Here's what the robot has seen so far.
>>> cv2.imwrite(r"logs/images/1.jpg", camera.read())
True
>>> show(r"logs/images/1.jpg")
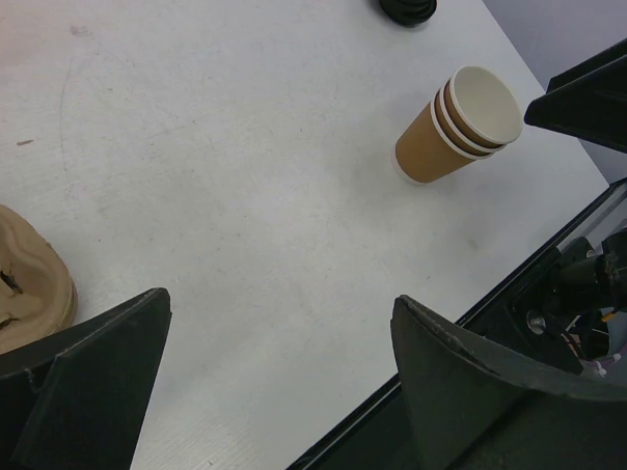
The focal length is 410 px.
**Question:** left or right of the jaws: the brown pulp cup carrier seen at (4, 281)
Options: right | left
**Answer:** left

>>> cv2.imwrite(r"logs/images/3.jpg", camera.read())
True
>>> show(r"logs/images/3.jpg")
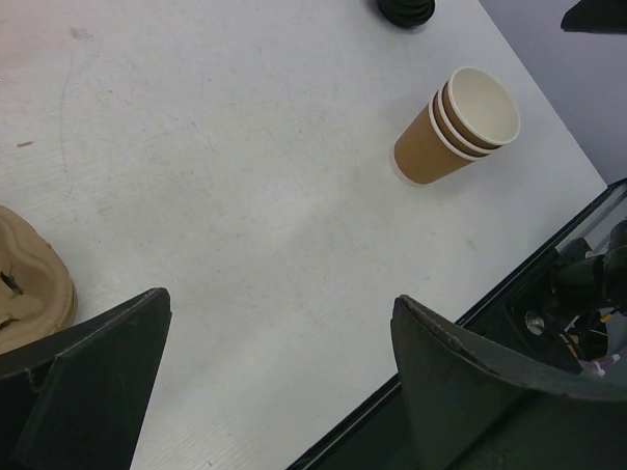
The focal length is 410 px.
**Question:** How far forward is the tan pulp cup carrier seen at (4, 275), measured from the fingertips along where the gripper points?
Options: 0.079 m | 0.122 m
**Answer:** 0.079 m

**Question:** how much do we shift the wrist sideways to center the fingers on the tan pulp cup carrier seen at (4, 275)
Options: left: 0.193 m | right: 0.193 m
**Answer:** left: 0.193 m

